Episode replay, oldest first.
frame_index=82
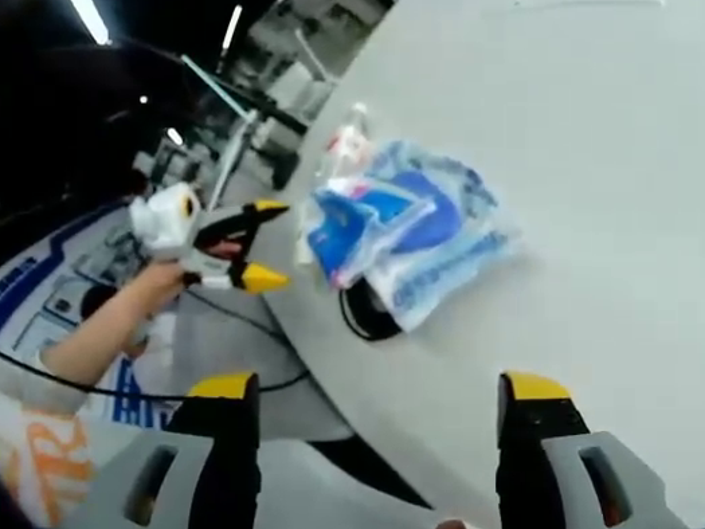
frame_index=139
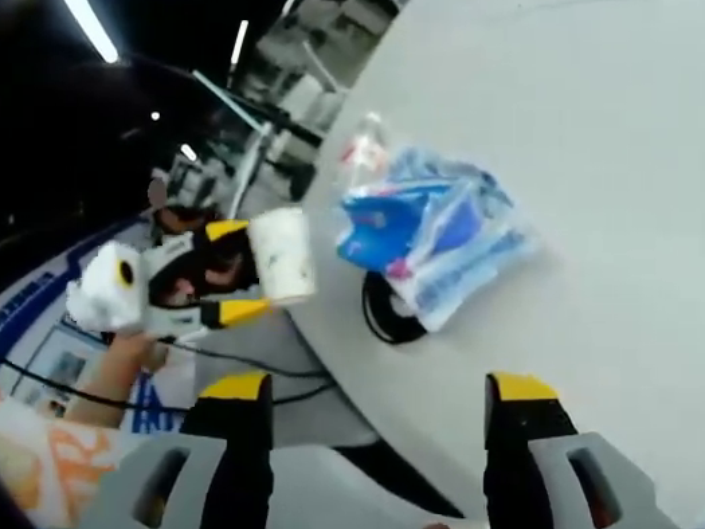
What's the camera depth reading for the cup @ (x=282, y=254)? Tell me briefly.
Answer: Roughly 9.8 inches.
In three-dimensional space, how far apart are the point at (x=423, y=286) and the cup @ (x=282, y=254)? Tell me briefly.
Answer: They're about 5.0 inches apart.
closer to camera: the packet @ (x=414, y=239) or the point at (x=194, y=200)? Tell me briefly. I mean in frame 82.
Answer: The packet @ (x=414, y=239) is nearer the lens.
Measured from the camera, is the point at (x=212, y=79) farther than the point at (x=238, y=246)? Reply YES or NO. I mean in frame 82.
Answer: YES
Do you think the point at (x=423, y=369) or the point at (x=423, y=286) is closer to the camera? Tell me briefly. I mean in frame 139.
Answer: the point at (x=423, y=286)
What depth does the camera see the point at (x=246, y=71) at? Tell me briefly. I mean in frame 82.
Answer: 138.7 inches.
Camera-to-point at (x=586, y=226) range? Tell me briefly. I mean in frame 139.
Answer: About 5.7 inches from the camera.
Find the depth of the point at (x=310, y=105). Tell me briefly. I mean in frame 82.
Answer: The camera is 56.7 inches from the point at (x=310, y=105).
